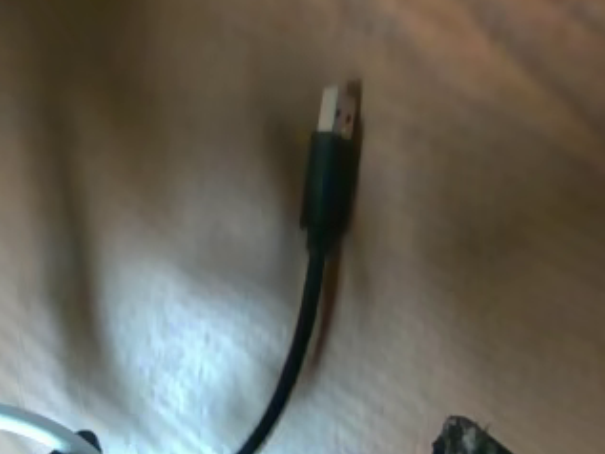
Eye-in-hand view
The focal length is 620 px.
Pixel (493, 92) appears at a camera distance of 17.6 centimeters.
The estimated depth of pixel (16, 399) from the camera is 20.3 centimeters.
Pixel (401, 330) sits 17.9 centimeters from the camera.
